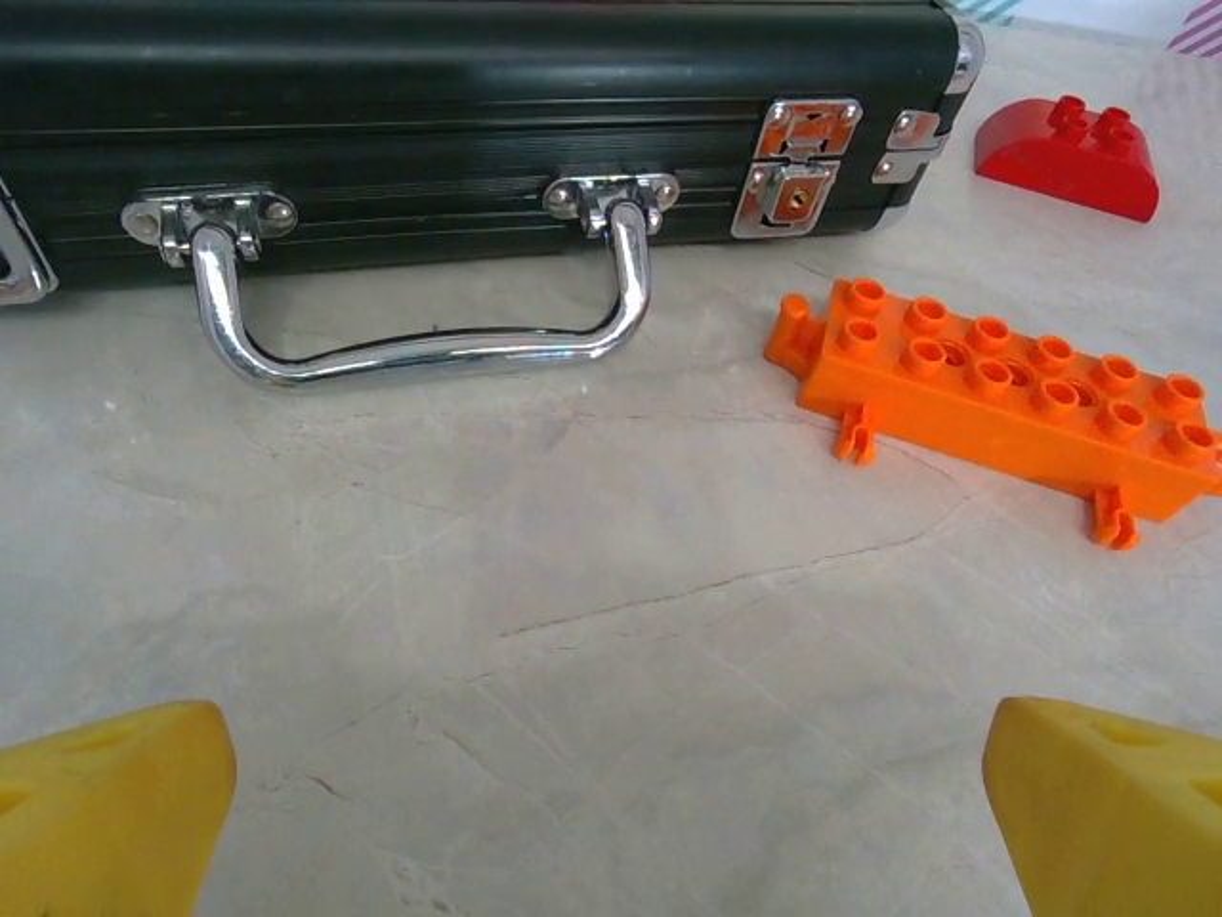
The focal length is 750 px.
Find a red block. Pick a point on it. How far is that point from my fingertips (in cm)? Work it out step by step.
Where the fingertips would meet: pixel (606, 744), depth: about 9.3 cm
Red block: pixel (1070, 159), depth: about 26.4 cm
Ahead = object depth - fingertip depth = 26.4 - 9.3 = 17.1 cm
Right of the fingertips: about 16.7 cm
Down from the fingertips: about -14.3 cm
Distance = sqrt(ahead^2 + right^2 + down^2) = sqrt(17.1^2 + 16.7^2 + (-14.3)^2) = 27.9 cm
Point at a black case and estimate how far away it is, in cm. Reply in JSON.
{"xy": [478, 115], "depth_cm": 16.5}
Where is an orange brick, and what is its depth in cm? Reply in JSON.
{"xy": [1003, 390], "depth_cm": 17.8}
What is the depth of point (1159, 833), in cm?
6.6
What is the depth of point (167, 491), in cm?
15.8
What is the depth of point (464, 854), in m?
0.124
